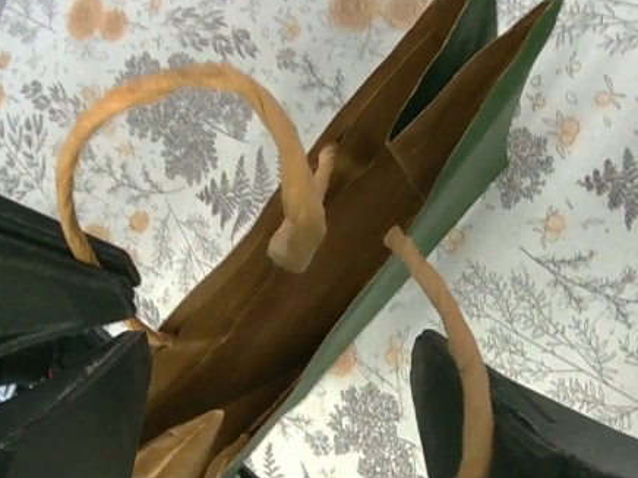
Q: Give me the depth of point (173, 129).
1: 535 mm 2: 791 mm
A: 1
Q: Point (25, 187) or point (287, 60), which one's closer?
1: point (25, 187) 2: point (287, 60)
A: 2
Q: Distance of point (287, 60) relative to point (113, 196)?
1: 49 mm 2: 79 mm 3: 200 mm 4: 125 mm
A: 3
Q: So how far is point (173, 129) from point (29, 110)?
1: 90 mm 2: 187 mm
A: 2
